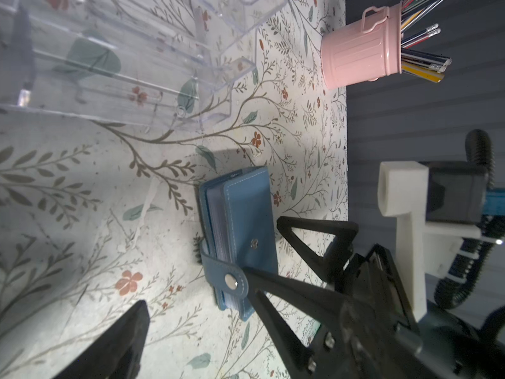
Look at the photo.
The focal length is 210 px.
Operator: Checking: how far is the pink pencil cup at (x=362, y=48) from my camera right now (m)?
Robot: 0.339
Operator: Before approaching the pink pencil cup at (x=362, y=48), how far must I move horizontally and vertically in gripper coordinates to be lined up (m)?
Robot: 0.194 to the right; 0.125 up
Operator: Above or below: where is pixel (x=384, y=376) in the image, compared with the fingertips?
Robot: below
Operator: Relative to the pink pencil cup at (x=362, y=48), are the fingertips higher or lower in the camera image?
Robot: lower
